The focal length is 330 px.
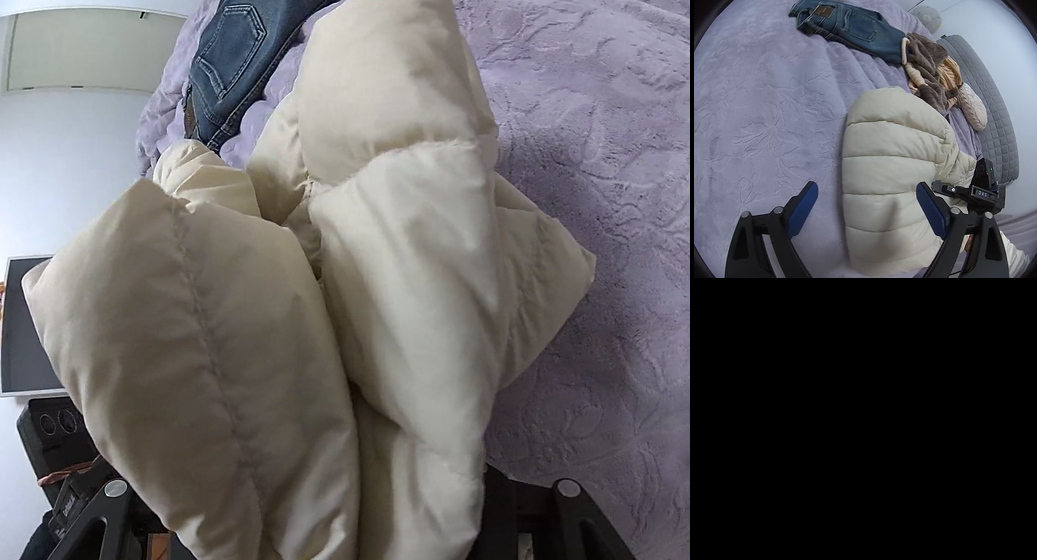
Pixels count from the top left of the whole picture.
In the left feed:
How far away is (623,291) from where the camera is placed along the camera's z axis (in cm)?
9.9

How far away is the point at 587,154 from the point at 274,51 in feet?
1.22

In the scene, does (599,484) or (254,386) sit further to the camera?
(599,484)

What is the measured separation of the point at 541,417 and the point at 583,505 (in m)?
0.07

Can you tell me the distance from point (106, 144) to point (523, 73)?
8.740 ft

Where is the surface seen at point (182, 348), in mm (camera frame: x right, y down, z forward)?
(-31, 12, 56)

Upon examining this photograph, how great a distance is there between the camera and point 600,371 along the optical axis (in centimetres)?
10.4

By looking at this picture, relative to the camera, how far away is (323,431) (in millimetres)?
66

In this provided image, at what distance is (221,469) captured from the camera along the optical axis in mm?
55

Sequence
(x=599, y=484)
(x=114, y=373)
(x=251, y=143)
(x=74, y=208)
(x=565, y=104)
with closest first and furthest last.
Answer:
(x=114, y=373) → (x=599, y=484) → (x=565, y=104) → (x=251, y=143) → (x=74, y=208)

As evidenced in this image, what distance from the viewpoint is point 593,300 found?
11.0cm

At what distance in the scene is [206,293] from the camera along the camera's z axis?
61 millimetres

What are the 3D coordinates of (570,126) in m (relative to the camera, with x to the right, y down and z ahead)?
(0.105, -0.077, 0.116)

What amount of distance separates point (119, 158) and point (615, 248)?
2619 mm

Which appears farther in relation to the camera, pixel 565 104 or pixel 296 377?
pixel 565 104

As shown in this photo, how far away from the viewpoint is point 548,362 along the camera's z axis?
4.87 inches

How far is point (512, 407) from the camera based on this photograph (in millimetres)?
136

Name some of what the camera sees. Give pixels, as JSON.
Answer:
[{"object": "wall", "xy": [55, 183]}, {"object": "dark flat screen", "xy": [26, 327]}, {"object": "white door", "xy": [82, 49]}]
